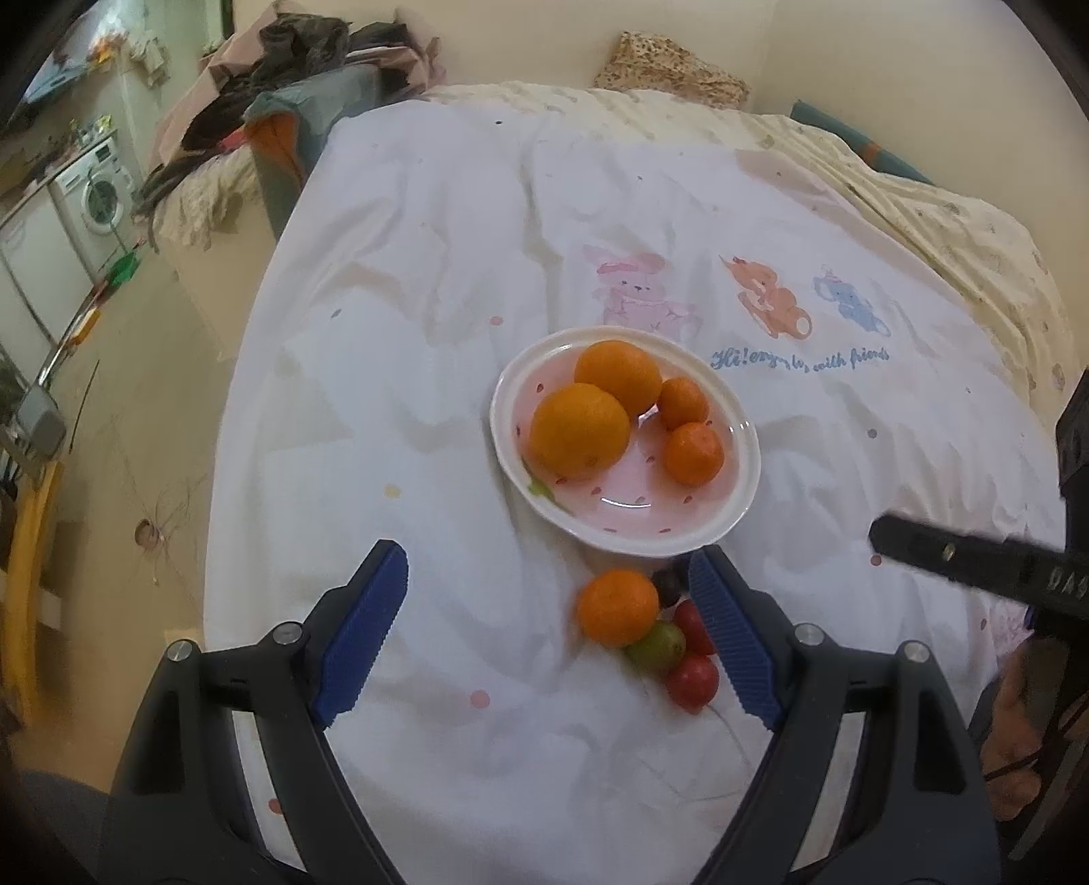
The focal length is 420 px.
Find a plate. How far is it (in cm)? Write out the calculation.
Pixel: (633, 511)
Edge pixels: (505, 368), (744, 512)
Span in pixels = sqrt((744 - 505)^2 + (512 - 368)^2) = 279 px
Actual span: about 19.8 cm
Depth = focal length * actual span / span in pixels = 420 * 19.8 / 279 = 29.8 cm
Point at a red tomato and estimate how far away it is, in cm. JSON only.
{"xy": [693, 643], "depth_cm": 21.1}
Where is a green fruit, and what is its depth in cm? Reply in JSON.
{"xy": [659, 649], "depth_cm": 20.4}
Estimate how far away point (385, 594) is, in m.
0.096
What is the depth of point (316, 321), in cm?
30.8
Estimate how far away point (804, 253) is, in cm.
50.2
